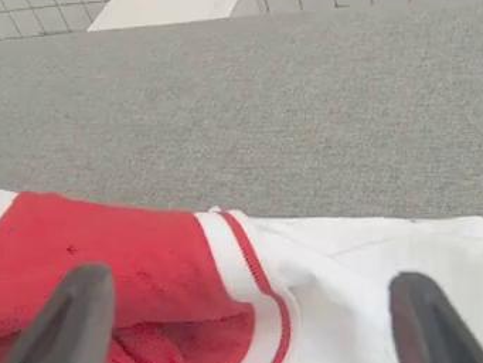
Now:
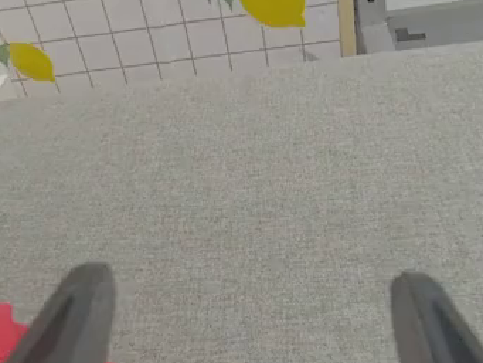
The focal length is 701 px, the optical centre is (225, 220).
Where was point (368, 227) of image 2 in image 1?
out of view
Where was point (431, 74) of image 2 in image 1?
out of view
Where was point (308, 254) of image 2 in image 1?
out of view
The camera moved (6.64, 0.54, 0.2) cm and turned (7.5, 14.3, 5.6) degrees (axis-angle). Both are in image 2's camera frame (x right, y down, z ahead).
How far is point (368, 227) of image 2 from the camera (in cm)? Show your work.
In image 1: out of view, so can't triangulate
Estimated depth ≈ 27.5 cm
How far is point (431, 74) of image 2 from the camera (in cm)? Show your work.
In image 1: out of view, so can't triangulate
Estimated depth ≈ 37.2 cm
